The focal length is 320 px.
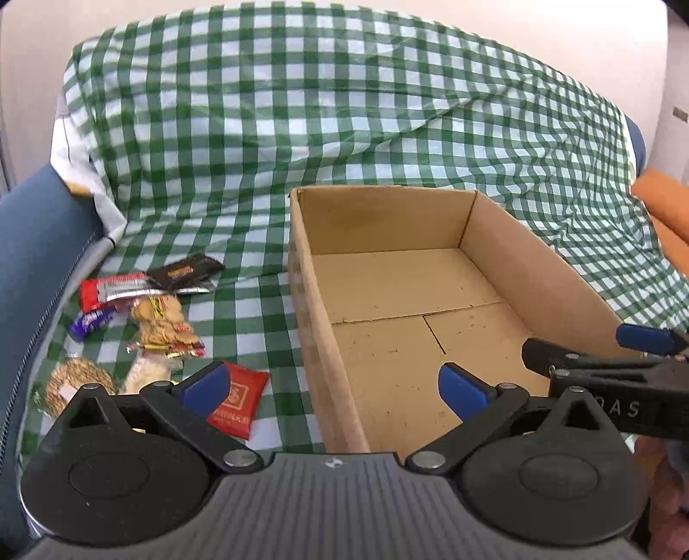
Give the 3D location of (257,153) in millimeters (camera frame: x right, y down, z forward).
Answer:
(-143, -245, 536)

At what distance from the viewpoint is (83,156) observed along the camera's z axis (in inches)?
15.49

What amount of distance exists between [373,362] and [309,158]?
0.41 metres

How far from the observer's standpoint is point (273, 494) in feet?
0.16

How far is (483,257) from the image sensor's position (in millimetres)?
441

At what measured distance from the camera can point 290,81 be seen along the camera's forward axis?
0.52m

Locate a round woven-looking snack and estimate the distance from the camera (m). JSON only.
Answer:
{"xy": [73, 381], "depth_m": 0.230}

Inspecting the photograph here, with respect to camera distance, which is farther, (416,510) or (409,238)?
(409,238)

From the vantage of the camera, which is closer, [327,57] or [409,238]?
[409,238]

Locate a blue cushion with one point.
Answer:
[30, 259]

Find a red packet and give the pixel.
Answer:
[235, 399]

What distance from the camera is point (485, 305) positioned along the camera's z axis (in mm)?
394

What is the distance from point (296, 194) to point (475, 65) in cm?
59.5

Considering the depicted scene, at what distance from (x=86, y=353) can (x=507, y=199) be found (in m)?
0.80

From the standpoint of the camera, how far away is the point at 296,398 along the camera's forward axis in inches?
12.05

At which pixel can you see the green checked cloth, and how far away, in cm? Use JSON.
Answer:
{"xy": [345, 121], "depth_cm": 56.3}

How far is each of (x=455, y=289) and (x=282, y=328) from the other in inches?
9.17

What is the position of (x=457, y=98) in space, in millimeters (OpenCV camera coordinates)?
(270, -418, 581)

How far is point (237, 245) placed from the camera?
48.9cm

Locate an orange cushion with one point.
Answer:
(665, 203)

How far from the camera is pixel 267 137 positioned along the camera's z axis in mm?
531

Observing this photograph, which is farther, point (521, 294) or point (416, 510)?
point (521, 294)
